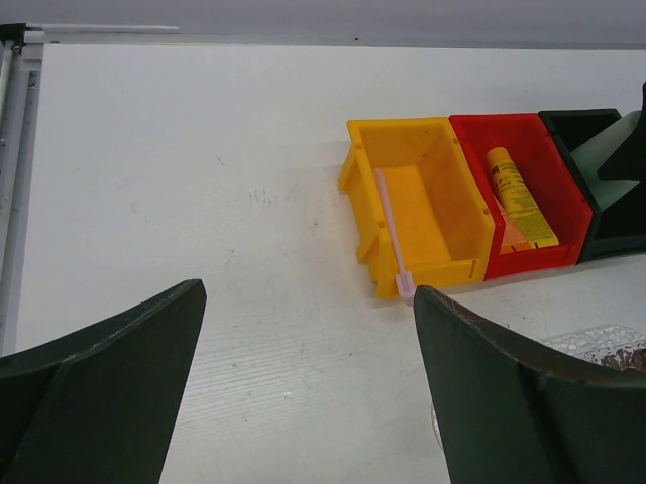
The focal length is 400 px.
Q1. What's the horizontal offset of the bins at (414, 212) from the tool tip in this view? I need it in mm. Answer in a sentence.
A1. The lateral shift required before the jaws line up with the bins at (414, 212) is 111 mm right.

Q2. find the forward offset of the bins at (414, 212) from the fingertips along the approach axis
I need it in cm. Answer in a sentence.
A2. Ignoring sideways offset, the bins at (414, 212) is ahead of the fingertips along the approach axis by 25 cm.

